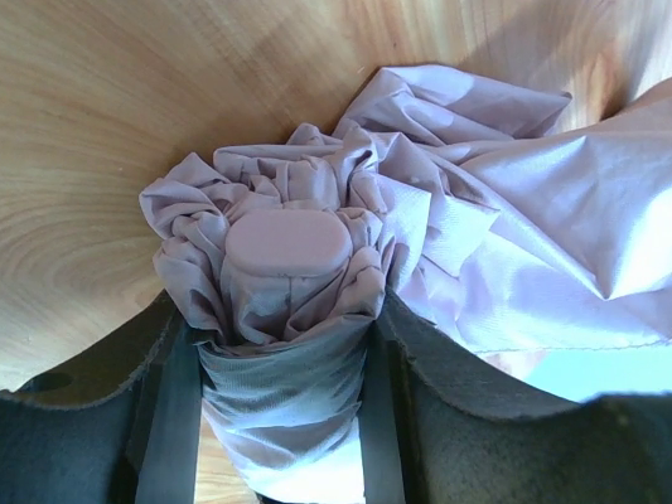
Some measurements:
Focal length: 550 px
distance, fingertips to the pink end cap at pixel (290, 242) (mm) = 45
